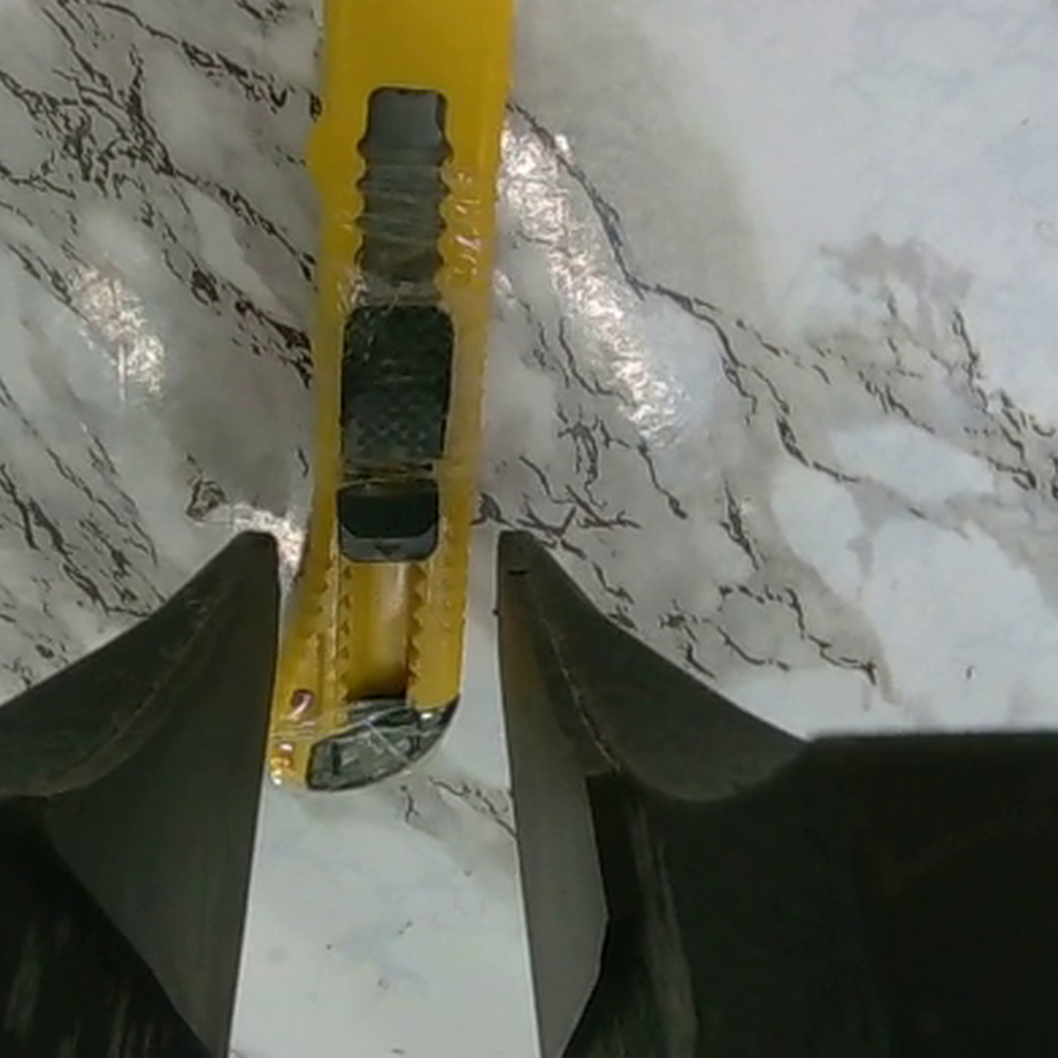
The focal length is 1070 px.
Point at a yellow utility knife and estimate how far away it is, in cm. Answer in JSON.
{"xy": [418, 14], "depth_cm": 12.4}
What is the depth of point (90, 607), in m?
0.166
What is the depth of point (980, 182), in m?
0.149
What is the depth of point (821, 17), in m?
0.138
